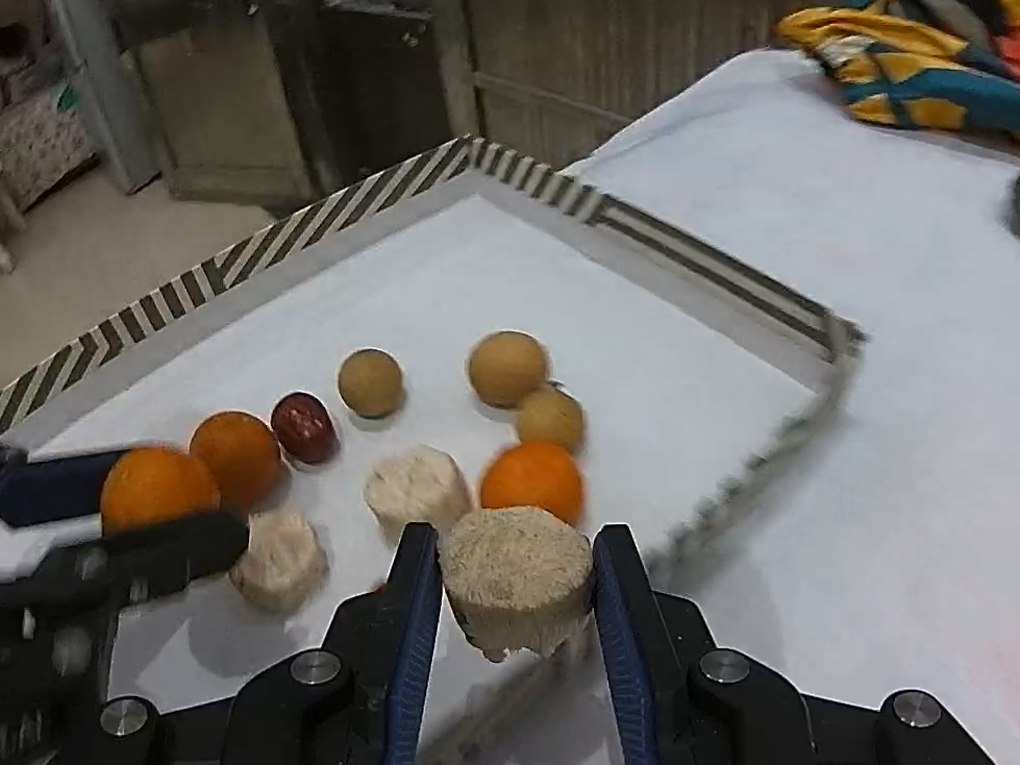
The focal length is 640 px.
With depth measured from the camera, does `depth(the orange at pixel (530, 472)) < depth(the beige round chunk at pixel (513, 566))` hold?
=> no
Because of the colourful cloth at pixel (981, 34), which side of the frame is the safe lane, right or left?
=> left
